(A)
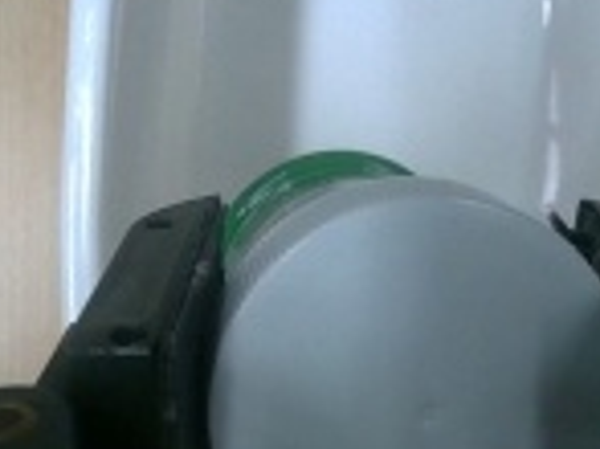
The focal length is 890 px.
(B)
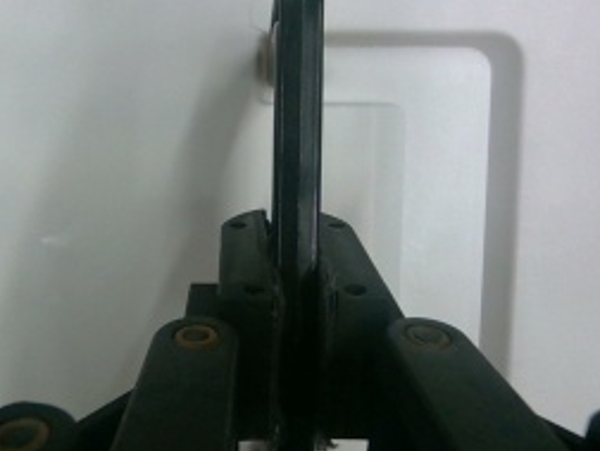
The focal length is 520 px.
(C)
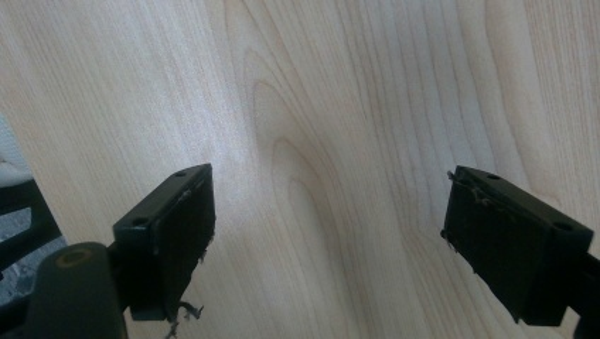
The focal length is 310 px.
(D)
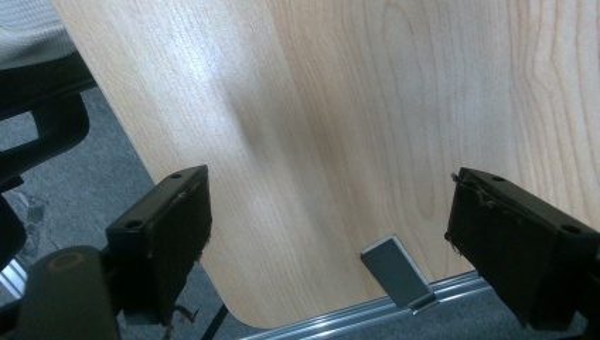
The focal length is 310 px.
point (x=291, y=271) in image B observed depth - 0.088 meters
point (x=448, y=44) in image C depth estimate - 0.148 meters
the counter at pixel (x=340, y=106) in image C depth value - 0.152 meters
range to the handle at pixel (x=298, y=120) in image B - 0.088 meters
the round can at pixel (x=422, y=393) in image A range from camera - 0.083 meters
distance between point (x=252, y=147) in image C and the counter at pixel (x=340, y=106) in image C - 0.048 meters
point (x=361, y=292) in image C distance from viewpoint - 0.170 meters
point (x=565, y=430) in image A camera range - 0.084 meters
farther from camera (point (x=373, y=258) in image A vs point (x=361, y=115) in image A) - point (x=361, y=115) in image A
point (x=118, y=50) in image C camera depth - 0.147 meters
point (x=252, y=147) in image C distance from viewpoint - 0.156 meters
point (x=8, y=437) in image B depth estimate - 0.055 meters
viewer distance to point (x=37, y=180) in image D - 0.795 meters
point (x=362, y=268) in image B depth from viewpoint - 0.090 meters
